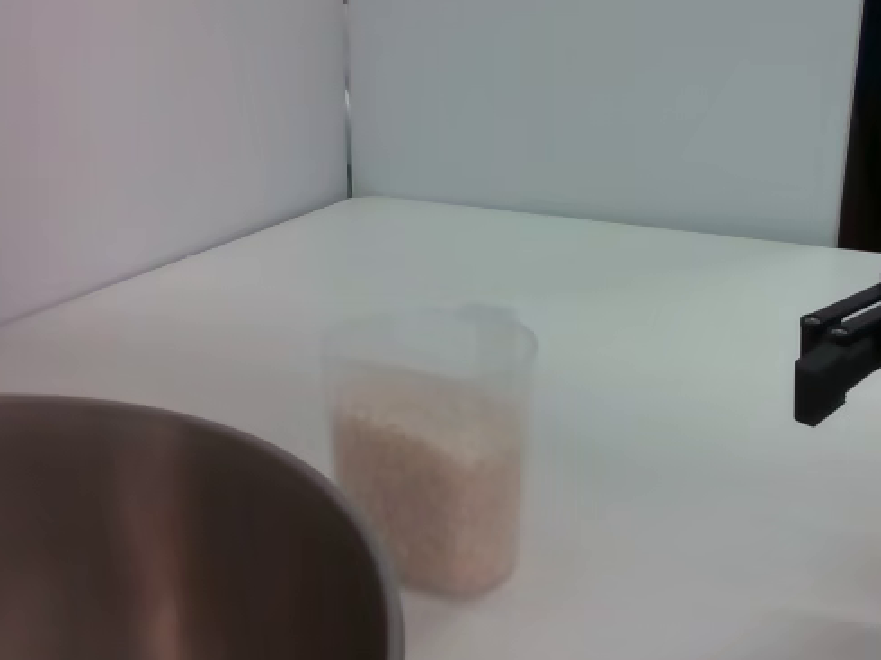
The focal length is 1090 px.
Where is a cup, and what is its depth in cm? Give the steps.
Location: (430, 446)
Opposite edges: (331, 451), (524, 451)
Apparent size = 524 − 331 = 193 px
Actual size ≈ 6.0 cm
Distance from the camera = focal length × actual size ÷ apparent size = 1090 × 6.0 ÷ 193 = 33.9 cm
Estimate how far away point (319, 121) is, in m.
0.88
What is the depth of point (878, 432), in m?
0.49
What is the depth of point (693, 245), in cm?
79.4
